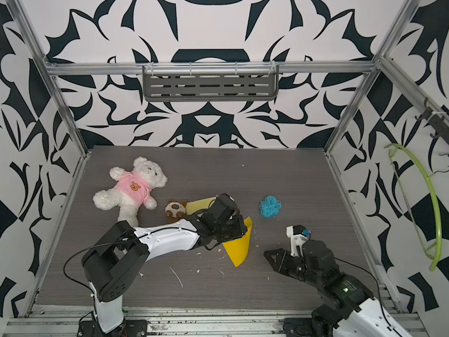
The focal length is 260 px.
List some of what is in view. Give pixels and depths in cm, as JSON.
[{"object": "turquoise yarn ball", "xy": [269, 207], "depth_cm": 99.9}]
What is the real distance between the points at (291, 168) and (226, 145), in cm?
31.9
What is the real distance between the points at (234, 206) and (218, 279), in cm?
30.9
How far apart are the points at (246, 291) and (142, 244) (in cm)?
49.7
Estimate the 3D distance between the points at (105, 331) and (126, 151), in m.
0.810
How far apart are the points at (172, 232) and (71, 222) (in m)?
0.593
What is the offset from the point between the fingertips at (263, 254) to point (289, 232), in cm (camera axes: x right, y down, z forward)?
6.4, -7.8, -4.3
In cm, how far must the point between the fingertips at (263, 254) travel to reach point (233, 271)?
13.4
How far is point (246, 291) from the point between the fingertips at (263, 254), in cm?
14.3
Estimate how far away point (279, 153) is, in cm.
124.4
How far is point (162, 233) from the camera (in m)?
0.563
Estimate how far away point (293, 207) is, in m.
1.020
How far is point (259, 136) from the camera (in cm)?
121.3
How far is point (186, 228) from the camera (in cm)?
61.1
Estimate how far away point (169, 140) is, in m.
1.234
